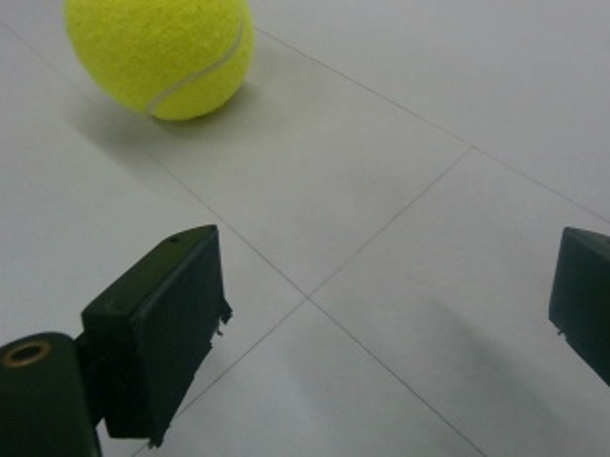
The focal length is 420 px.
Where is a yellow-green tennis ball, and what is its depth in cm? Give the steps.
Pixel: (164, 50)
Edges: (81, 59), (250, 59)
Size in the image = 250 − 81 = 169 px
True size ≈ 5.9 cm
Depth = focal length × true size ÷ size in the image = 420 × 5.9 ÷ 169 = 14.7 cm
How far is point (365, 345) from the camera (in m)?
0.122
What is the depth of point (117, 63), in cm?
13.9
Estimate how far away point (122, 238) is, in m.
0.146
